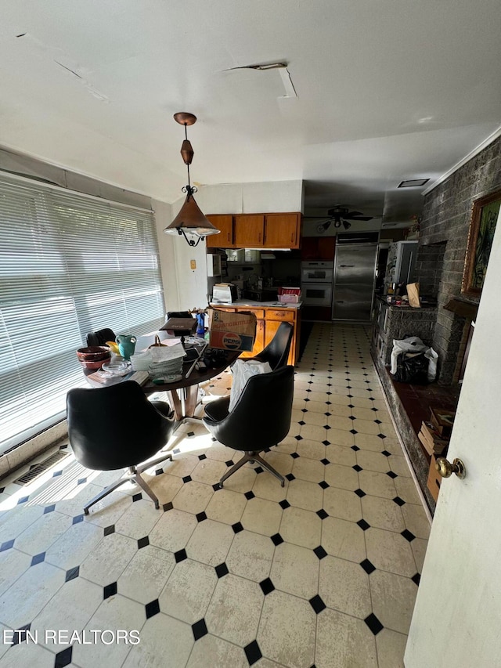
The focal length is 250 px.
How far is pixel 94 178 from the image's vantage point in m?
2.81

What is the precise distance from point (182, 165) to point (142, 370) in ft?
8.24

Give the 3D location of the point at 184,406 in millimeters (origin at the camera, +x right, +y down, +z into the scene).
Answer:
(-701, 772, 2701)

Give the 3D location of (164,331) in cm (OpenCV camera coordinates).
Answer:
(-85, -2, 254)

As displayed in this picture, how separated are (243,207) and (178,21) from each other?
2.78 meters

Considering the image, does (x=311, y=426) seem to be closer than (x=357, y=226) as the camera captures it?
Yes

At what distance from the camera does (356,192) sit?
4191mm

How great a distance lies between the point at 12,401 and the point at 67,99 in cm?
231

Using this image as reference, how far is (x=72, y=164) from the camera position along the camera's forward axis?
2.48 m

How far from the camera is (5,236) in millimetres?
2064

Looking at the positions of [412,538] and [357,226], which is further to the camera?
[357,226]

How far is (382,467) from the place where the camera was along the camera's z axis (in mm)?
2088

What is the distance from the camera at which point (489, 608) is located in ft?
2.02

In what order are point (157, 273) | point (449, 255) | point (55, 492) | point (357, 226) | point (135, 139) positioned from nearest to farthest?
point (55, 492), point (135, 139), point (449, 255), point (157, 273), point (357, 226)

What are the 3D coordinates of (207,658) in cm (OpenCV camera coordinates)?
(-18, 140, 109)

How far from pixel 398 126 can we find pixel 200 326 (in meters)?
2.45

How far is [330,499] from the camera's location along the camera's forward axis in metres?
1.82

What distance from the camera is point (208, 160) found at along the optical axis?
2.81 meters

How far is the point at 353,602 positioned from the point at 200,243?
13.7 ft

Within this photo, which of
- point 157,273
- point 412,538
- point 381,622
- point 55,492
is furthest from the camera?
point 157,273

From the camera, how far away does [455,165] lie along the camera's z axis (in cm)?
273

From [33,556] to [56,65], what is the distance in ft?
9.08

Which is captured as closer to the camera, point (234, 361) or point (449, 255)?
point (234, 361)
